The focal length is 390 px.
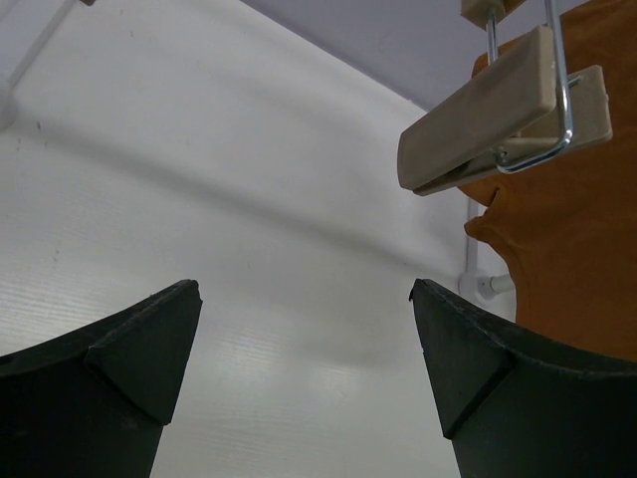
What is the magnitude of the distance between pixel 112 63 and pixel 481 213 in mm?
549

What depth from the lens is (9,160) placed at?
0.350 m

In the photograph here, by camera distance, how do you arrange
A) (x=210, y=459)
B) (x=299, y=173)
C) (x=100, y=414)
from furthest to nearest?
(x=299, y=173)
(x=210, y=459)
(x=100, y=414)

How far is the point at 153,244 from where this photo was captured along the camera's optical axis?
1.282 feet

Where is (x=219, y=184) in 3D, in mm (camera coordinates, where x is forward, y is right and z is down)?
(443, -116, -68)

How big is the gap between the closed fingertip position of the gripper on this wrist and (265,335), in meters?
0.288

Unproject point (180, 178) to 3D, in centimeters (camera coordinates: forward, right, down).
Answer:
(42.2, -15.3, -7.1)

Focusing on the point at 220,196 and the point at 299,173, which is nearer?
the point at 220,196

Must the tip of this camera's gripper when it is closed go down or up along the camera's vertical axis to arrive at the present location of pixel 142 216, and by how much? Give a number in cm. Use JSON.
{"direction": "up", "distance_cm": 4.4}

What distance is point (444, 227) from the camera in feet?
1.974

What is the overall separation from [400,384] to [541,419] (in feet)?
1.473

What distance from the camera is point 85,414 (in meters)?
0.079

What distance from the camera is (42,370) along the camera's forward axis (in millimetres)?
68

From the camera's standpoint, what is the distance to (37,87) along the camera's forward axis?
37.8 centimetres

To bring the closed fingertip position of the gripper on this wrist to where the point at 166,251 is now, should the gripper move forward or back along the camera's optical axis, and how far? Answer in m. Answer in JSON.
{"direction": "forward", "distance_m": 0.246}

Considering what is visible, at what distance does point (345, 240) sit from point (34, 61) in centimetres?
38.3

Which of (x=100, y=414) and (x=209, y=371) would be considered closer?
(x=100, y=414)

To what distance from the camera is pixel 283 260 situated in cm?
45.5

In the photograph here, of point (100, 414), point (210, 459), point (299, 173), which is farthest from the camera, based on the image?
point (299, 173)

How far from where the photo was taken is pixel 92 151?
0.386 meters

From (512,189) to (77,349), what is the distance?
1.356 feet

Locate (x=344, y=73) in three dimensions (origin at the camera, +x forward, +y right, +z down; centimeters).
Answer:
(59.0, 3.6, -26.0)

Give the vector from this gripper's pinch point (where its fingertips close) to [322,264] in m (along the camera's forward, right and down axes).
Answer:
(0.329, 0.008, 0.008)

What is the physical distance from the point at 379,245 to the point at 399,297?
7.4 centimetres

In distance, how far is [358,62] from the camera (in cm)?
59.9

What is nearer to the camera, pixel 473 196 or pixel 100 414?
pixel 100 414

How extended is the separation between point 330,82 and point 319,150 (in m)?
0.122
